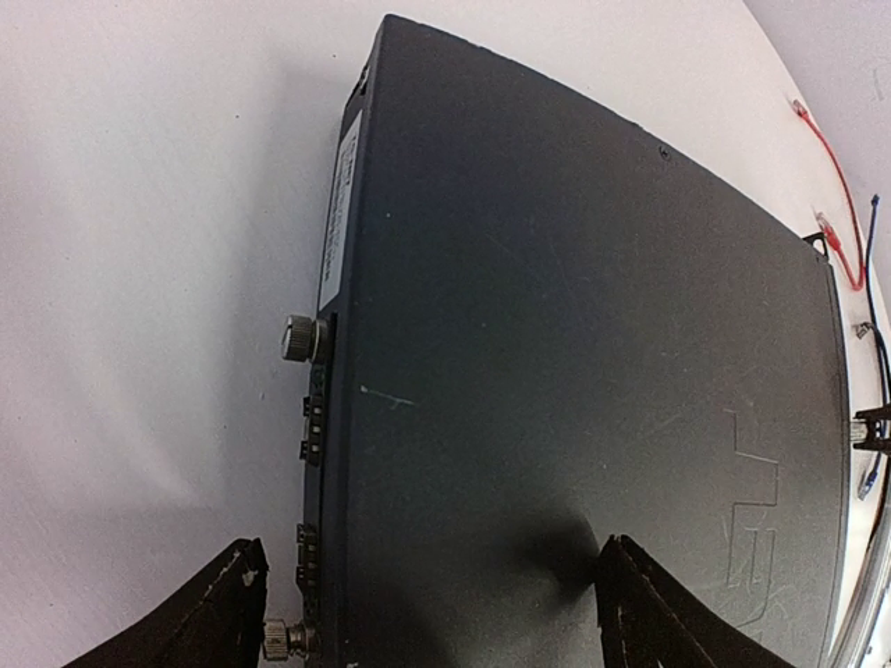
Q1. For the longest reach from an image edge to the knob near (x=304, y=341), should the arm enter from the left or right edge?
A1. right

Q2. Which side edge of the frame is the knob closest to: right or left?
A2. left

